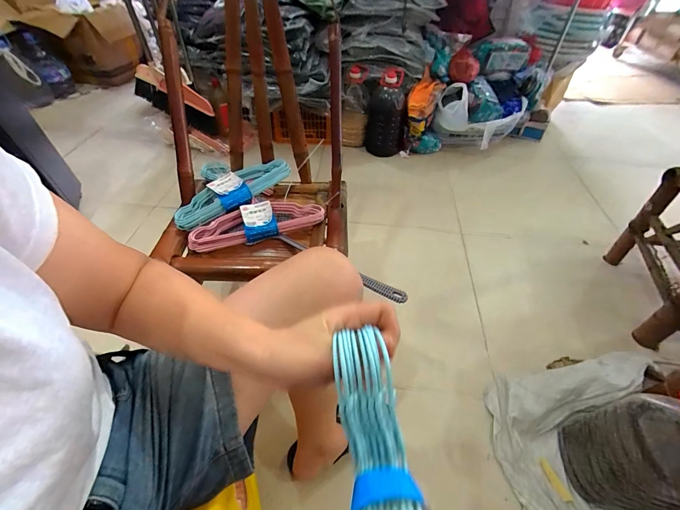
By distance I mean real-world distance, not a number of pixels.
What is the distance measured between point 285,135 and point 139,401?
4.541 ft

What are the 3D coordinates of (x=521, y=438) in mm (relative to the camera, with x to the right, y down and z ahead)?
(397, 402, 671)

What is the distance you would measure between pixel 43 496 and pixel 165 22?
78.2cm

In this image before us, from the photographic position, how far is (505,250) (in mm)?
1092

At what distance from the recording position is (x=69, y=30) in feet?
5.743

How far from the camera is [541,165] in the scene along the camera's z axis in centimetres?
146.7

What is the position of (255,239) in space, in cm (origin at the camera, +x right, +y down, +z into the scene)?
(-18.3, -3.3, 66.5)

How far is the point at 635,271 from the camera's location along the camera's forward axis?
107.7cm

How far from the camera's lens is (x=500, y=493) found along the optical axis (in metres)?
0.626

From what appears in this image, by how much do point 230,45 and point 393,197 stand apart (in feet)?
2.517

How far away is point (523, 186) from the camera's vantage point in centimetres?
140.7

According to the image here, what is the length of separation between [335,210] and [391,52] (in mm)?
1092

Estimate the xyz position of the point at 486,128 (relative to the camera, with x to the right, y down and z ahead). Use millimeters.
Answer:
(688, -595, 1440)

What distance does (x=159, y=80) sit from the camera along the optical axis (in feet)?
4.413

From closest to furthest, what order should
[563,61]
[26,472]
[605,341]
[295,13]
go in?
[26,472]
[605,341]
[295,13]
[563,61]

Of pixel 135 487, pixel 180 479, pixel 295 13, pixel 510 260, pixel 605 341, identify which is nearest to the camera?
pixel 135 487

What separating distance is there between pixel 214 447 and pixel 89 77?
2616mm

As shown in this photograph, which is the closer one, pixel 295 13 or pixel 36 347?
pixel 36 347

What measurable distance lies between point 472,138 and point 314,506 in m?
1.583

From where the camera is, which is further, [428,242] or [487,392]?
[428,242]

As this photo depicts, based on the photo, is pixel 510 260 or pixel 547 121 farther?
pixel 547 121

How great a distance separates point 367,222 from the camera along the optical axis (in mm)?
1185

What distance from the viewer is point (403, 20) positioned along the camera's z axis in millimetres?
1372
